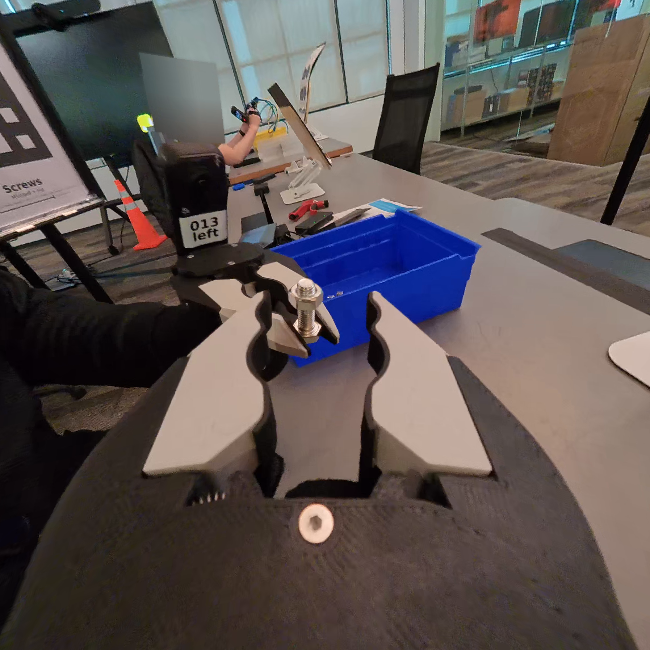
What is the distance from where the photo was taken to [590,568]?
49 millimetres

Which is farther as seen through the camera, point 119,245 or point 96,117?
point 119,245

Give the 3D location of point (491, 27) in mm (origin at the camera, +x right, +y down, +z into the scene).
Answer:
(2223, -3973, 3912)

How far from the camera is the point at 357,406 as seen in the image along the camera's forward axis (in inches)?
13.75

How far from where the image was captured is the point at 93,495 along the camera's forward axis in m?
0.056

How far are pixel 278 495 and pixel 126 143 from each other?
389.9 centimetres

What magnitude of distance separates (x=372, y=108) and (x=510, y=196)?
3196 millimetres

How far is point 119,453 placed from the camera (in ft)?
0.207

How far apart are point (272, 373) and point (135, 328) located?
0.624ft

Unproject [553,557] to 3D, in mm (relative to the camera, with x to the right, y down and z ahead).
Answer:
(38, 39, 50)

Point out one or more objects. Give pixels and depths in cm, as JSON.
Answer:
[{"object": "bolt", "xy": [305, 322], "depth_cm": 16.6}, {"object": "table", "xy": [536, 369], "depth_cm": 34.3}]

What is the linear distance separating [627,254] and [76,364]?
80.7 cm

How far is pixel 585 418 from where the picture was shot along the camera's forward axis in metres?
0.291

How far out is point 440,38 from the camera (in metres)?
4.008

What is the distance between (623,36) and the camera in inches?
84.83

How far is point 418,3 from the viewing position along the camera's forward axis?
3.737 m

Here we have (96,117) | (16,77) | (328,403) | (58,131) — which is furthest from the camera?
(96,117)

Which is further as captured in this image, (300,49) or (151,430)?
(300,49)
